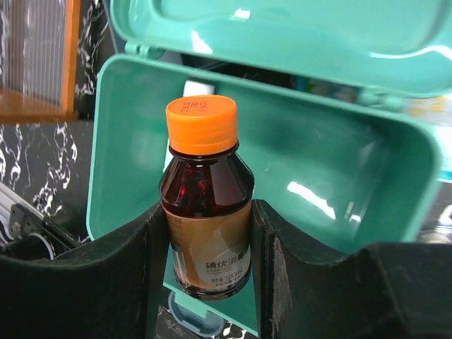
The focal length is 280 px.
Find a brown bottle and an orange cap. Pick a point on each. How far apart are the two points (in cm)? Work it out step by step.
Brown bottle: pixel (207, 183), depth ≈ 11.0 cm
Orange cap: pixel (201, 121), depth ≈ 10.0 cm
Offset across the image ≈ 2.3 cm
Depth offset = 11.0 − 10.0 = 1.0 cm
Distance = √(offset across the image² + depth offset²) = √(2.3² + 1.0²) = 2.5 cm
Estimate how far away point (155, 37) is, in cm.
18.4
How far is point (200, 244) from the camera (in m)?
0.120
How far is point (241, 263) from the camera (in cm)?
13.5
